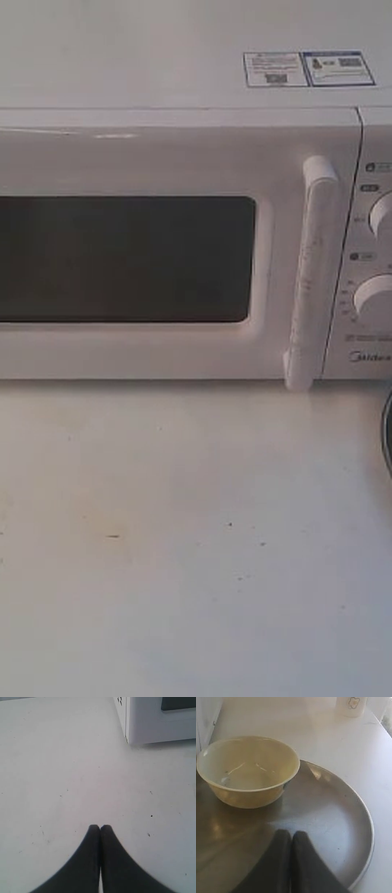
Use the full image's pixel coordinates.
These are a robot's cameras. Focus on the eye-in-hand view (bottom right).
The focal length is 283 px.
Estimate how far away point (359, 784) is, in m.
0.45
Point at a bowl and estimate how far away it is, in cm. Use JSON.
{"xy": [247, 771], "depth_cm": 42.1}
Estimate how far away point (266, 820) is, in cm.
36.1
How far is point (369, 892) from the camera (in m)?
0.29
